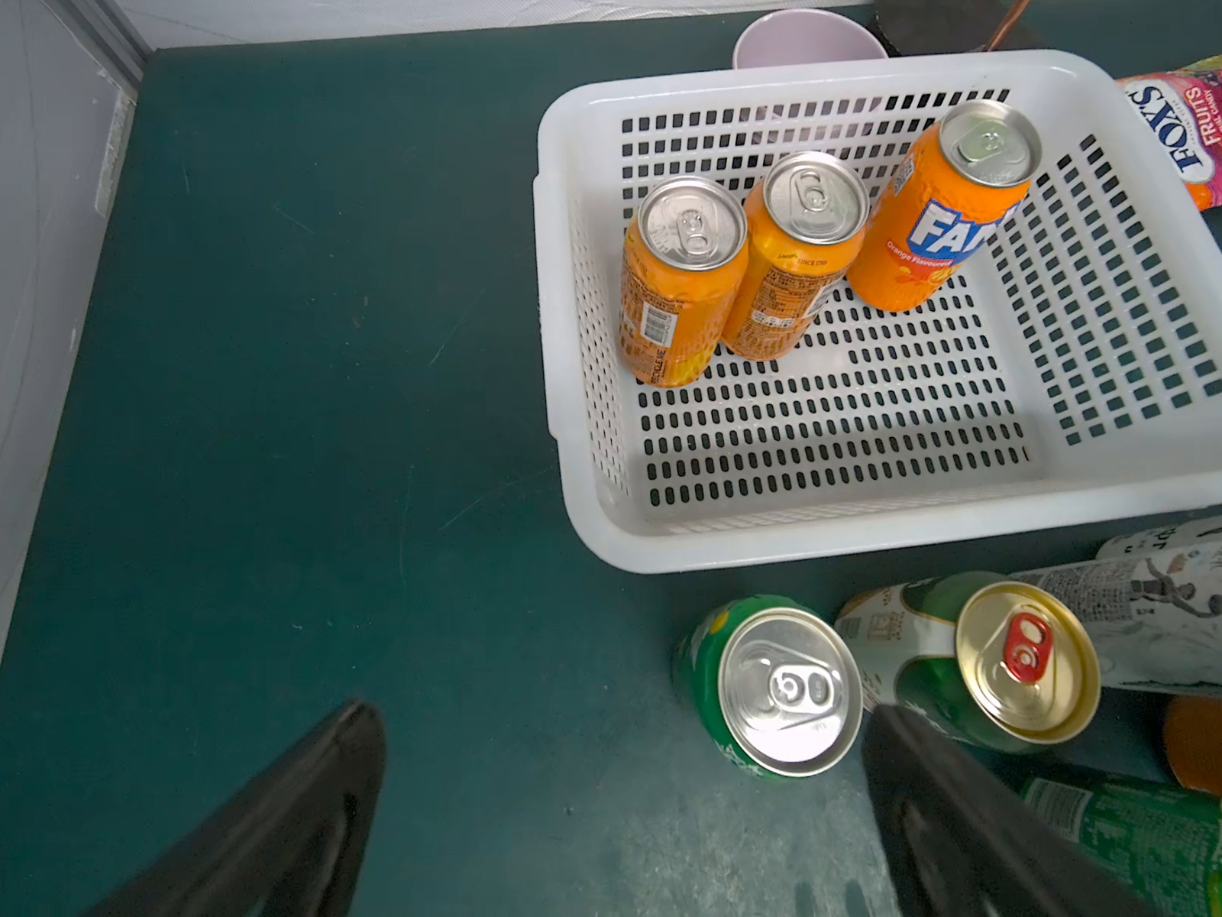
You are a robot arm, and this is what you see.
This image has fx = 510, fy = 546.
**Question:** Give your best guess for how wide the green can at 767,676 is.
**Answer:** Approx. 0.060 metres

